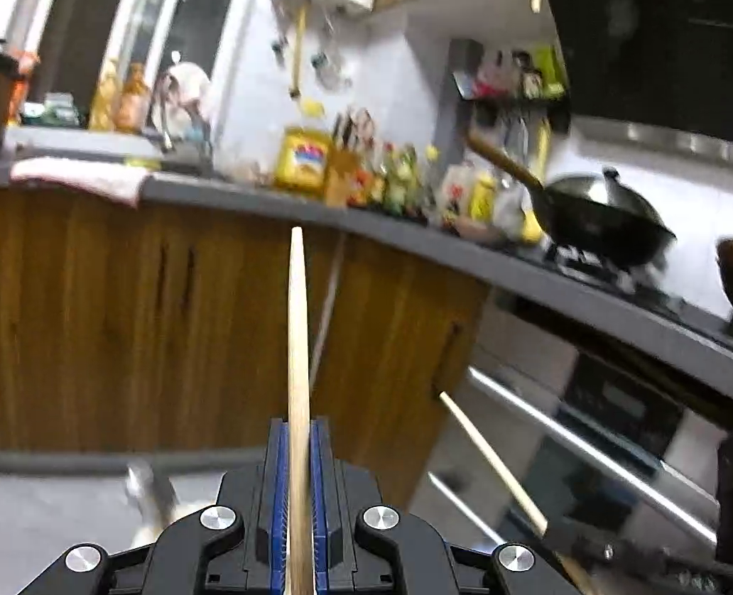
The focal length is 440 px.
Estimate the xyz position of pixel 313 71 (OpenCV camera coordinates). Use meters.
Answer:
(-0.170, -0.844, 1.466)

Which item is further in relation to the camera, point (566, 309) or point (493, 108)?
point (493, 108)

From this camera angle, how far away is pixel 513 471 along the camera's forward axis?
0.65 metres

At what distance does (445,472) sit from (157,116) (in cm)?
135.4

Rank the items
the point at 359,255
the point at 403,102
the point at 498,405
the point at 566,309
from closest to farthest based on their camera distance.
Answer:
the point at 566,309
the point at 498,405
the point at 359,255
the point at 403,102

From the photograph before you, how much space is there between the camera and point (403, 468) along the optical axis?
85.8 centimetres

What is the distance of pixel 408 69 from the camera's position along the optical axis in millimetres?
1410

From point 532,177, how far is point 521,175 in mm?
29

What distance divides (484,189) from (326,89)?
692mm

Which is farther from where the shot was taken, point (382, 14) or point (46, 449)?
point (382, 14)

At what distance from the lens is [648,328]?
467 millimetres

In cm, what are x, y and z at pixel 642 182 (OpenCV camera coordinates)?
(76.3, -32.0, 99.3)

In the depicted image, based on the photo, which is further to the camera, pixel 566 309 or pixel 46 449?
pixel 46 449

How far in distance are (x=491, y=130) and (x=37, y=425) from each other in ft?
5.36

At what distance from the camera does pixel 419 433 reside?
834mm

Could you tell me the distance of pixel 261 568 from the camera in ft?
0.21

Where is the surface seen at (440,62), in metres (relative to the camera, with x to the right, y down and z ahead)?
(0.302, -0.883, 1.466)

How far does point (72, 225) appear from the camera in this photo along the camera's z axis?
743 millimetres

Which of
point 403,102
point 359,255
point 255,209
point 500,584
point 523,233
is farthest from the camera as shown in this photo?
point 403,102

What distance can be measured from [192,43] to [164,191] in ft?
3.16

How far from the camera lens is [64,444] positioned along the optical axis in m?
0.85

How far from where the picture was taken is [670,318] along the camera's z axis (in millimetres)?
485

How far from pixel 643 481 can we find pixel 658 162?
880 millimetres
